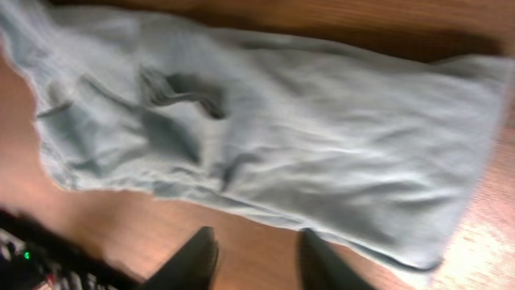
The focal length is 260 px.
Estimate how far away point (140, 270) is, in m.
0.360
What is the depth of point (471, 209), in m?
0.173
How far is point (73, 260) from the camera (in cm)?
40.2
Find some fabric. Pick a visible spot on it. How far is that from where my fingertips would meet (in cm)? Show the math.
Where the fingertips would meet: pixel (254, 240), depth ~ 9.5 cm
Fabric: pixel (301, 132), depth ~ 17.5 cm
Forward = object depth - fingertip depth = 17.5 - 9.5 = 8.0 cm
Right of the fingertips ~ 3.1 cm
Down from the fingertips ~ -4.3 cm
Distance = sqrt(forward**2 + right**2 + down**2) = sqrt(8.0**2 + 3.1**2 + (-4.3)**2) = 9.6 cm
